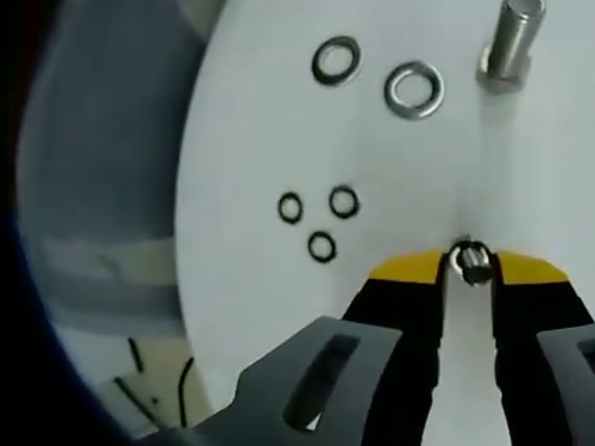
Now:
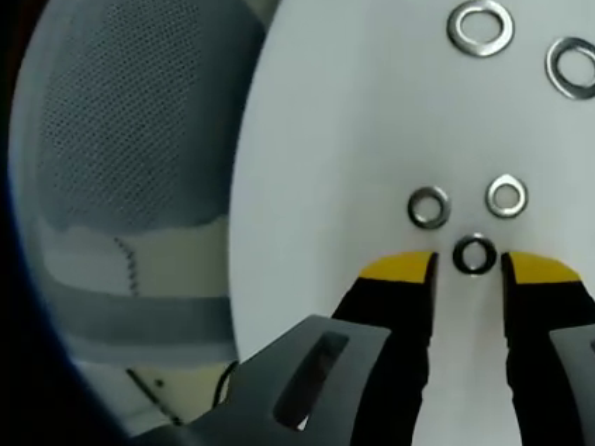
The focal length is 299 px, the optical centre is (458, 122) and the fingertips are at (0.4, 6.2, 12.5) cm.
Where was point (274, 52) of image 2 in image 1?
[208, 82]
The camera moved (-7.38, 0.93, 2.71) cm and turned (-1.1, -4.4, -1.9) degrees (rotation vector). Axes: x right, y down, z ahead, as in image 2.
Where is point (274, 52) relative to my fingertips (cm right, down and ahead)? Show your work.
Match in image 1: (208, 82)
Lens distortion: too large to triangulate
Depth: about 15.6 cm
Right of the camera: about -11.4 cm
Down from the camera: about -4.3 cm
Offset = (right, down, depth) - fingertips = (-11.4, -4.3, 15.6) - (0.4, 6.2, 12.5) = (-11.8, -10.5, 3.1) cm
Between the fingers? no
